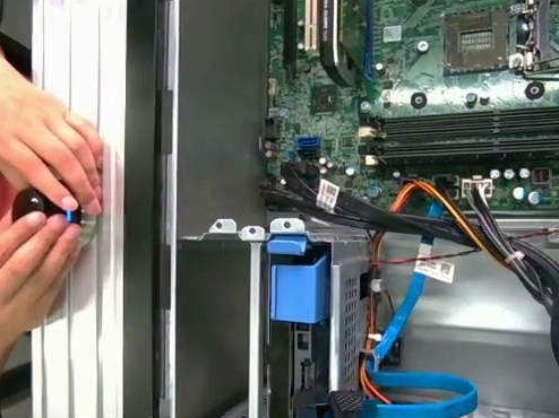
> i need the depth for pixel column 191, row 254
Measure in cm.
27.1 centimetres
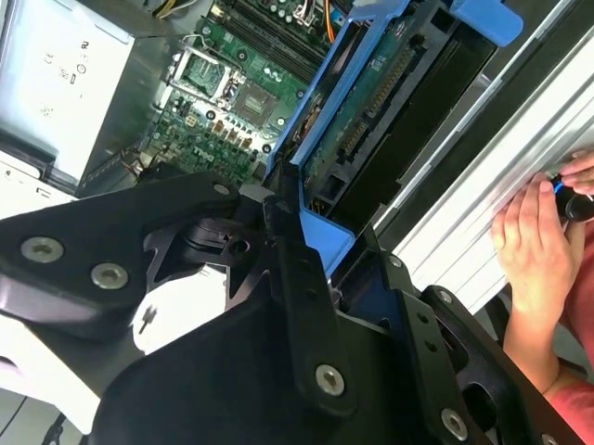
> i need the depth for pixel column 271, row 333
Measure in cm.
7.6 centimetres
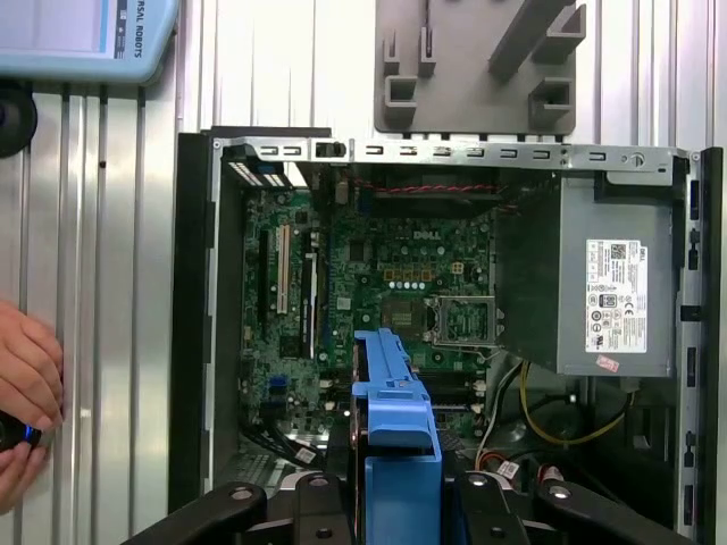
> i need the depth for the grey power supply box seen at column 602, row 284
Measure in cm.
30.8 centimetres
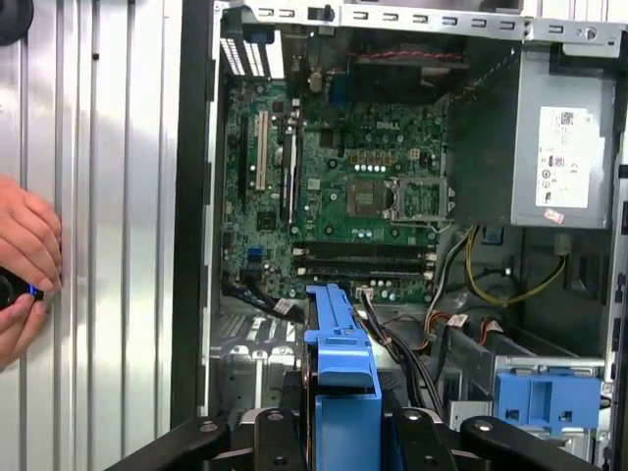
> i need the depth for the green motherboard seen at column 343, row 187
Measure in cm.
44.1 centimetres
